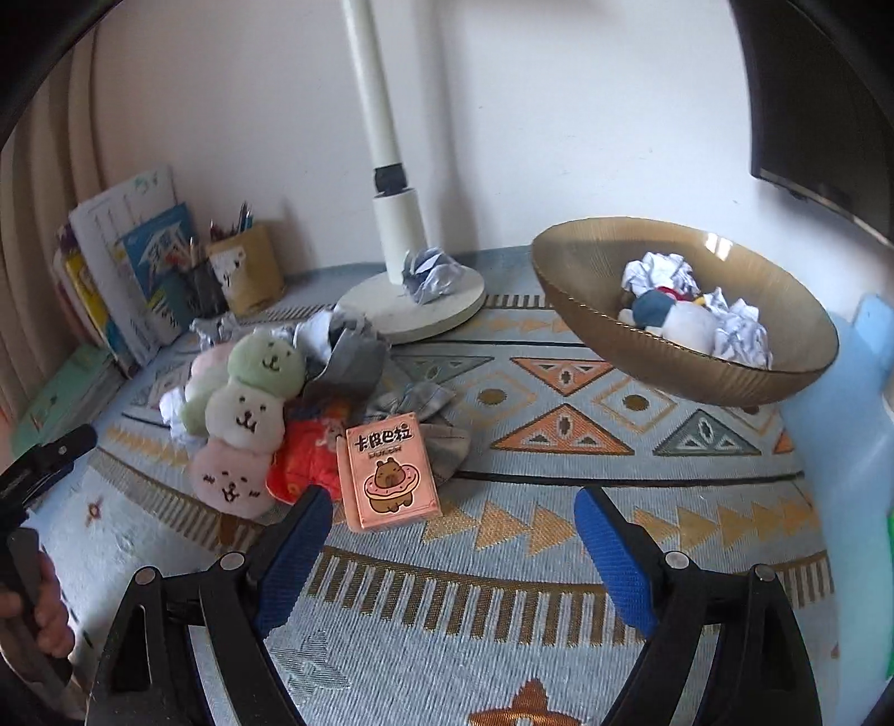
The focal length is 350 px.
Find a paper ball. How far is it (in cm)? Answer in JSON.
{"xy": [433, 274], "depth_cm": 29.3}
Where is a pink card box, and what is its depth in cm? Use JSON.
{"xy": [391, 469], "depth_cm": 16.7}
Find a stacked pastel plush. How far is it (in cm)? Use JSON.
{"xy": [246, 414], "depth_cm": 16.7}
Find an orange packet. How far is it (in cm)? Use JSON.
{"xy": [307, 453], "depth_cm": 18.4}
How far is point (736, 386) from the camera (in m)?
0.132
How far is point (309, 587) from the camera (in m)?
0.145
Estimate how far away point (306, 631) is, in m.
0.126
